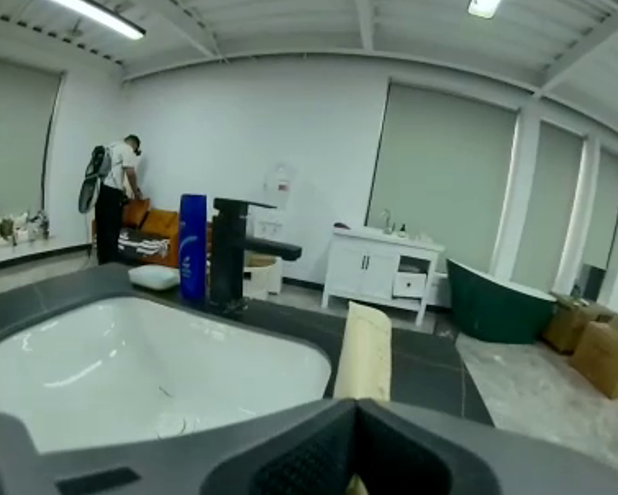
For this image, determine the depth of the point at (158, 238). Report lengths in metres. 2.82 m
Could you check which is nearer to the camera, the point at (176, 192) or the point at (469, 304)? The point at (469, 304)
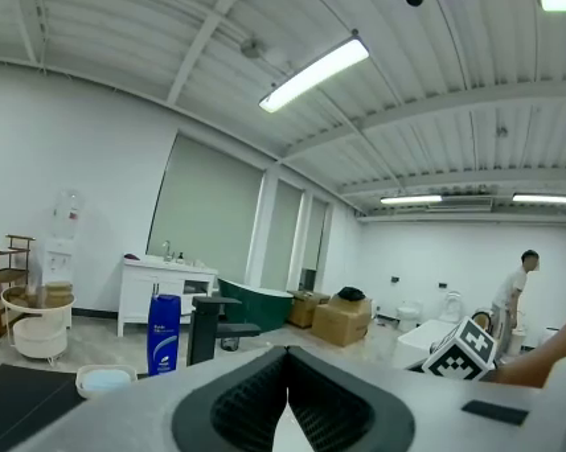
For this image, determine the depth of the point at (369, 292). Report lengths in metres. 4.90 m
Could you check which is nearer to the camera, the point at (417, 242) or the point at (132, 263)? The point at (132, 263)
